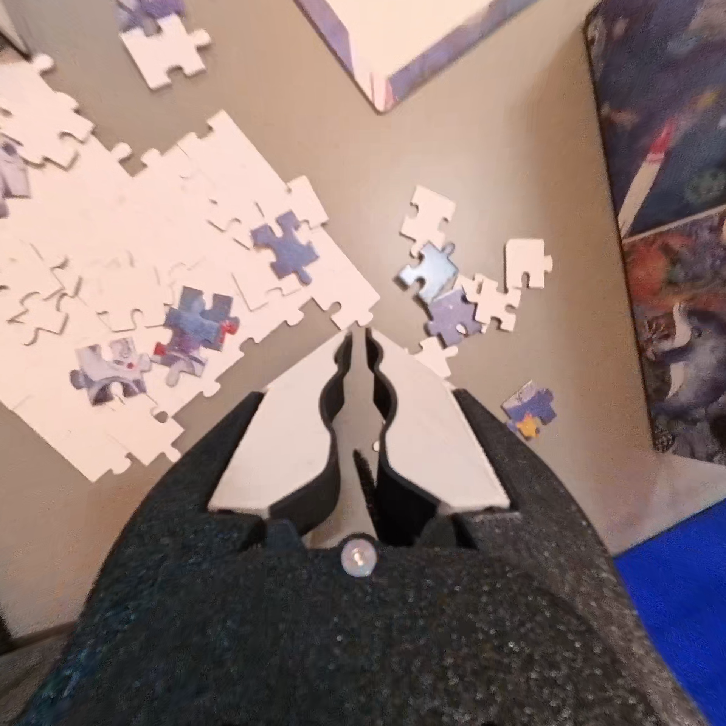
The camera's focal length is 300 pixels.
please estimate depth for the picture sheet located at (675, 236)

18 centimetres

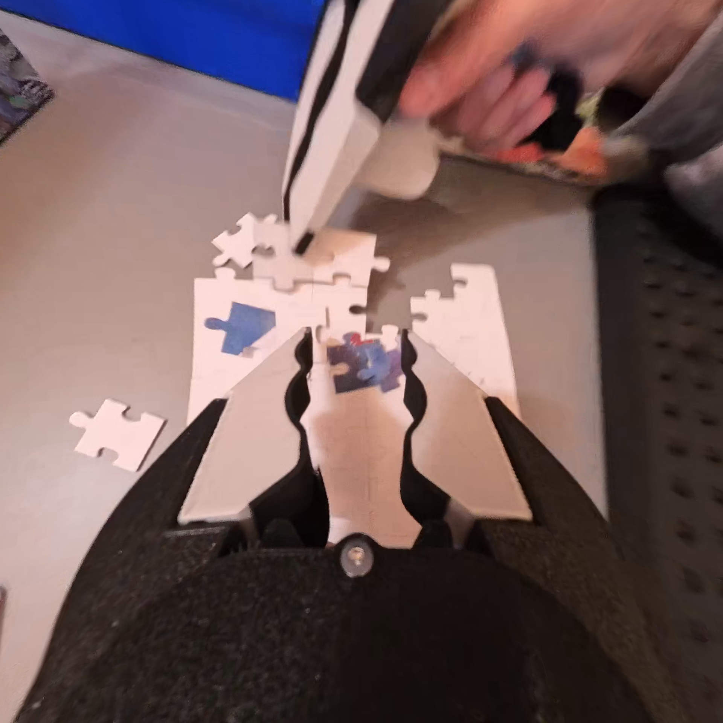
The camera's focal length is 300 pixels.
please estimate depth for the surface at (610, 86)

17 centimetres

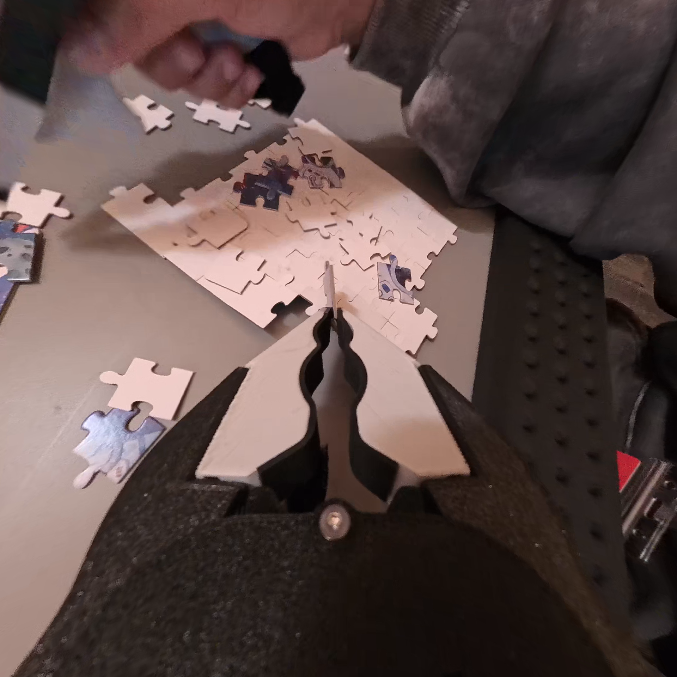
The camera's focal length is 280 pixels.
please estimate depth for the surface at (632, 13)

15 centimetres

